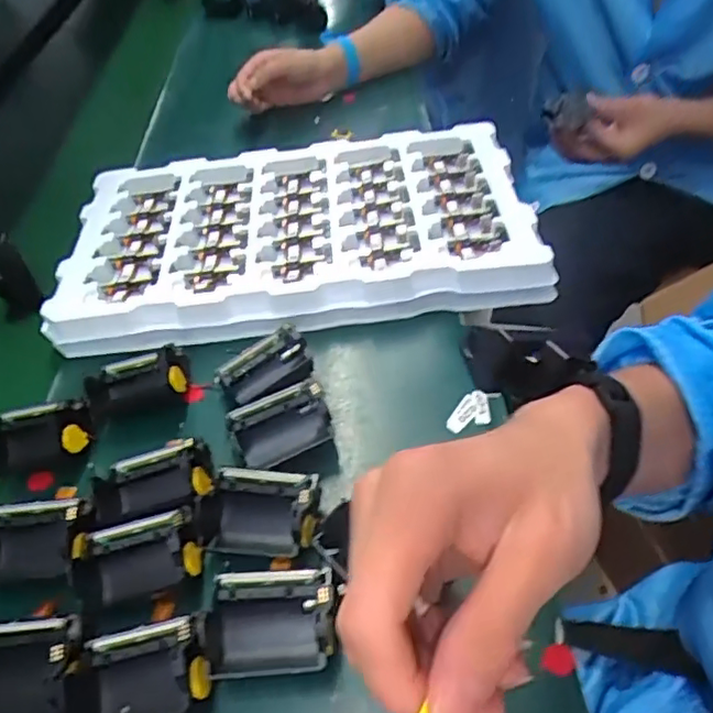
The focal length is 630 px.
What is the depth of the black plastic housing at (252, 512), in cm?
40.0
